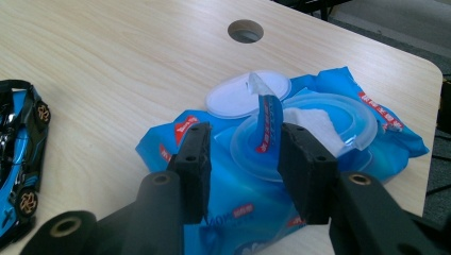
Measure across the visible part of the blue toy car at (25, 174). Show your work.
True span: about 13.8 cm
Opposite edges: (25, 81), (25, 234)
Span in pixels = 234 - 81 = 153 px
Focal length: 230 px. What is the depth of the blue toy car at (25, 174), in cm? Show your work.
Distance = focal length * true span / span in pixels = 230 * 13.8 / 153 = 20.7 cm
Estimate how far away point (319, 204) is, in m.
0.075
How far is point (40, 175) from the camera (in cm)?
21.0
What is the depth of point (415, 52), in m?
1.262
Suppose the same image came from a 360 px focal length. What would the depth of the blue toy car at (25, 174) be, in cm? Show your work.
Distance = focal length * true span / span in pixels = 360 * 13.8 / 153 = 32.5 cm
